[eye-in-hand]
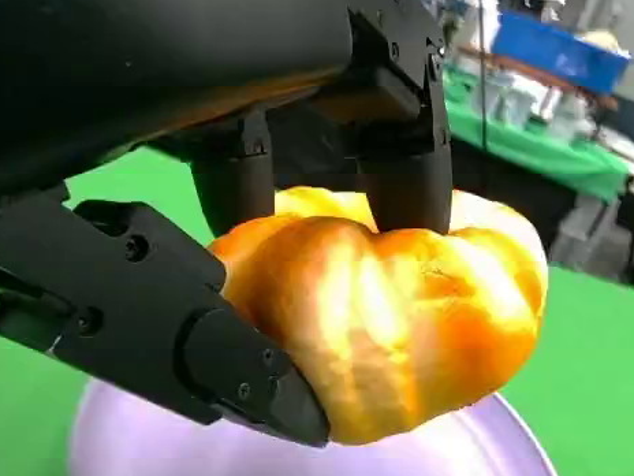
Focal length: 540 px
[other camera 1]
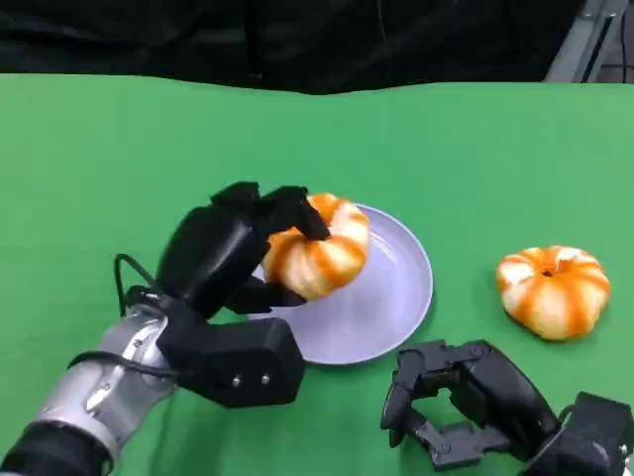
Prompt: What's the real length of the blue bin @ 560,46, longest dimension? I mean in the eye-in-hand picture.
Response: 232 millimeters

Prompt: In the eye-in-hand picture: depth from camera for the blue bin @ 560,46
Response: 938 millimeters

